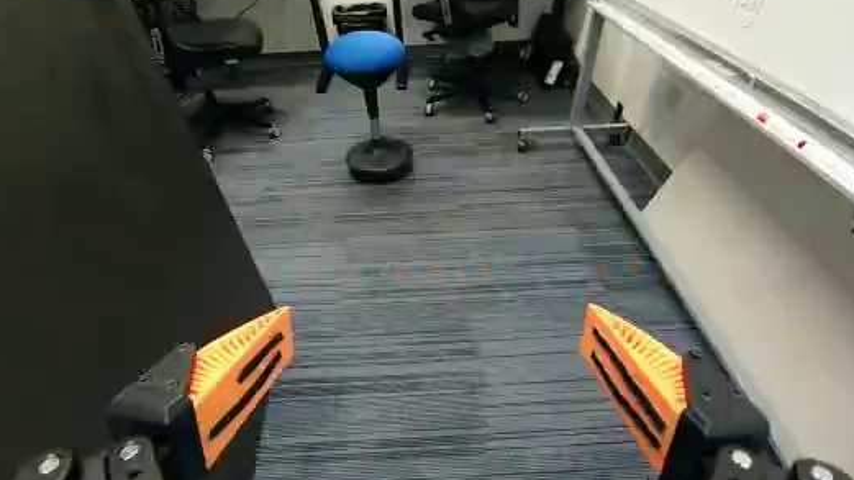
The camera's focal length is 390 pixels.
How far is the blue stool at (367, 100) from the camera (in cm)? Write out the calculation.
Physical size ~ 62.4 cm
Opposite edges: (362, 31), (374, 183)
Size in pixels = sqrt((374 - 362)**2 + (183 - 31)**2) = 152 px
Distance = focal length * physical size / size in pixels = 390 * 62.4 / 152 = 160.1 cm
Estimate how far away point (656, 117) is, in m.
1.740
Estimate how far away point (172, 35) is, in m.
1.829
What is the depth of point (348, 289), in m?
1.378
